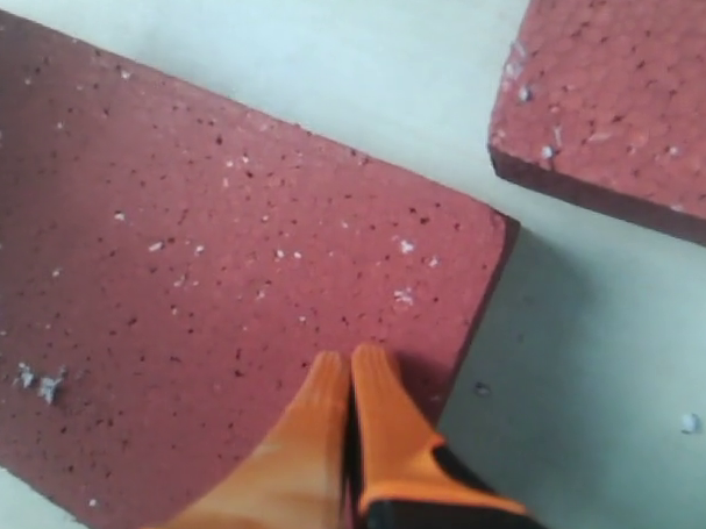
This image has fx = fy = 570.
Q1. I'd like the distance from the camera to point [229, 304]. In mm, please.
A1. roughly 145 millimeters

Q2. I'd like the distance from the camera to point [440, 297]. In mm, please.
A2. roughly 129 millimeters

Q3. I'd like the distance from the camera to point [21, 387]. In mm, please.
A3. roughly 163 millimeters

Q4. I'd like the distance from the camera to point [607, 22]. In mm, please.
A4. roughly 117 millimeters

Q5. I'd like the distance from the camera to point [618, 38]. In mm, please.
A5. roughly 117 millimeters

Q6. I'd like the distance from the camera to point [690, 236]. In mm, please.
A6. roughly 145 millimeters

